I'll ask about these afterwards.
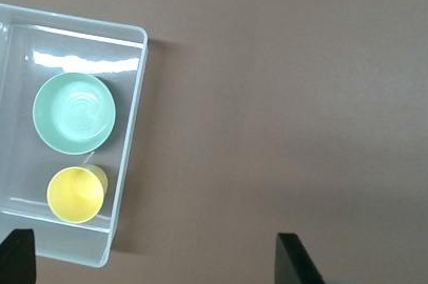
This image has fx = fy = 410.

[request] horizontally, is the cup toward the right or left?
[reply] left
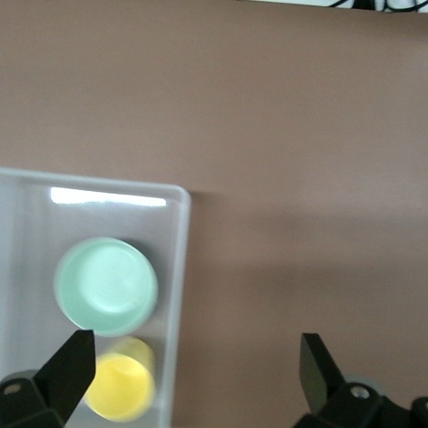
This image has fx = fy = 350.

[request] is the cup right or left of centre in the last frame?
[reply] left
